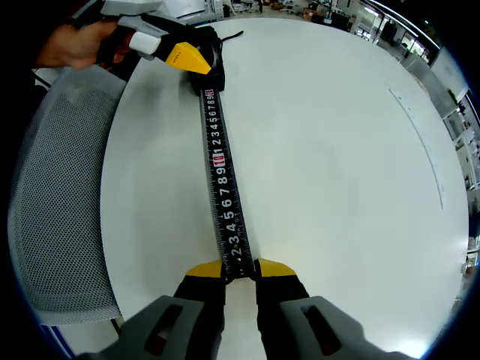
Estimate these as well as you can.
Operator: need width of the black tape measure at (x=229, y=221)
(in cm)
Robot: 2.3 cm
